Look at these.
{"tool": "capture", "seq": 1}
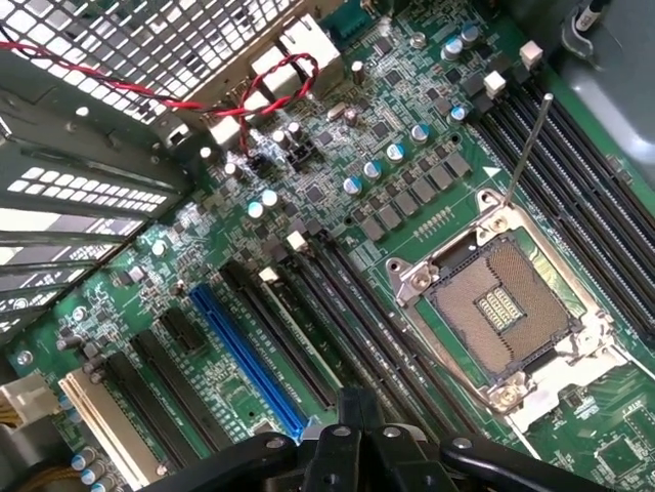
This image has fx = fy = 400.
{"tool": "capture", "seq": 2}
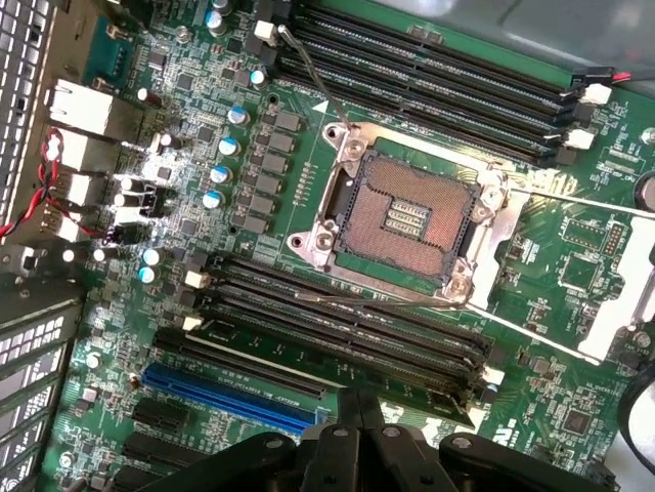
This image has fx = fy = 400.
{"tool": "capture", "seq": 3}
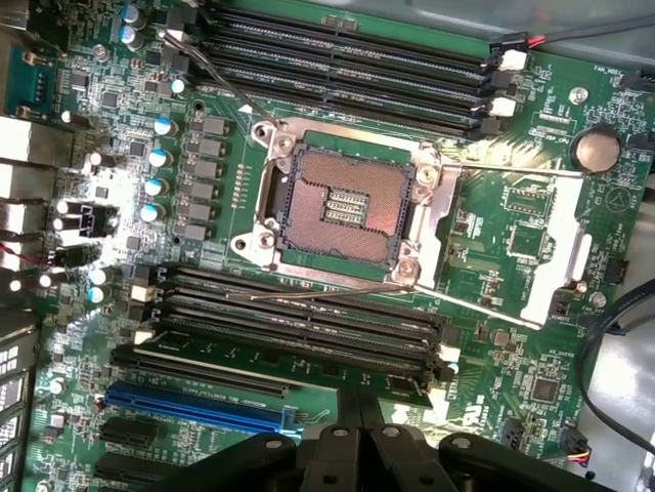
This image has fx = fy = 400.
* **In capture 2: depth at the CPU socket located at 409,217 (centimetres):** 20
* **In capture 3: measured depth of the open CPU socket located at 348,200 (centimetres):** 20
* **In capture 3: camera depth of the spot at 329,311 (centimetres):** 20
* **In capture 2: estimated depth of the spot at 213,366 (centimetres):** 21
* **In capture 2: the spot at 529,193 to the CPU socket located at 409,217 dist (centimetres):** 5
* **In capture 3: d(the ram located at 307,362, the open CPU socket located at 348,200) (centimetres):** 8
